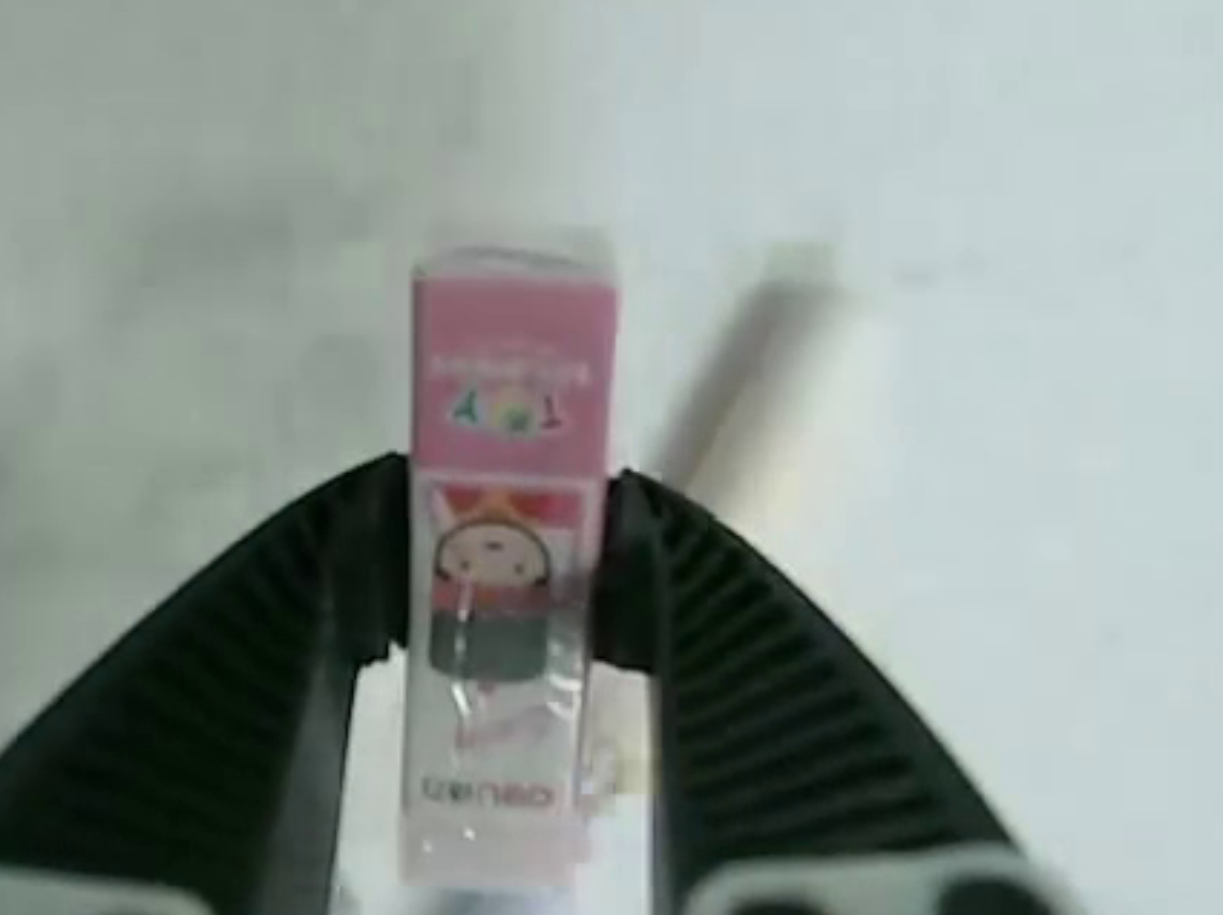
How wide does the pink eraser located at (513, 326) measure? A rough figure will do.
About 0.02 meters.

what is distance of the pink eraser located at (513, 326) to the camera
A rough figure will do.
About 0.12 meters.

